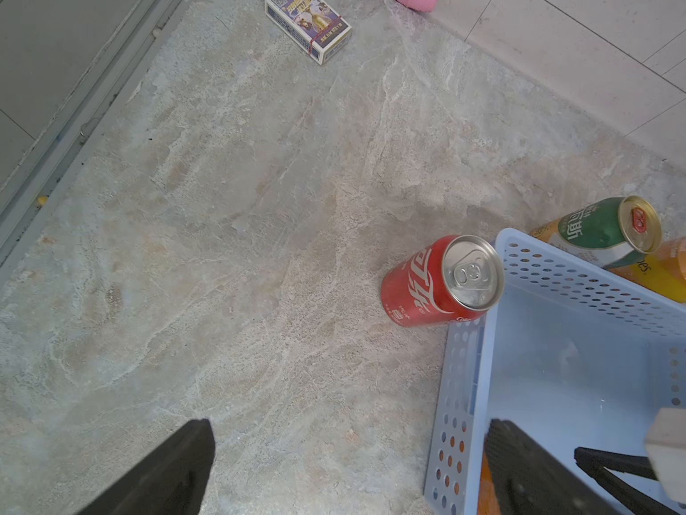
L/R of the green can at (613, 230) w.r.t. gripper	Right.
the green can at (613, 230) forward offset from the fingertips along the gripper's axis	20.5 centimeters.
